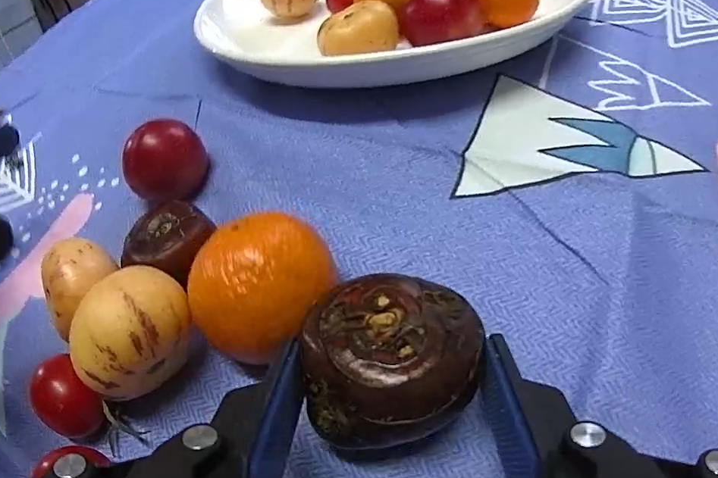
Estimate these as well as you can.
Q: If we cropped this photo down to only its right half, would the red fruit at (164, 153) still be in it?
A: no
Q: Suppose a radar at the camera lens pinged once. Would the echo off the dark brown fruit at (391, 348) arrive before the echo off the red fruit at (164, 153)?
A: yes
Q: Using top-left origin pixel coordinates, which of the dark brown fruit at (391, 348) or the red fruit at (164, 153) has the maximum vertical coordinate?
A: the dark brown fruit
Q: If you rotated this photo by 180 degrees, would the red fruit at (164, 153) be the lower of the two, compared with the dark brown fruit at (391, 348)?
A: yes
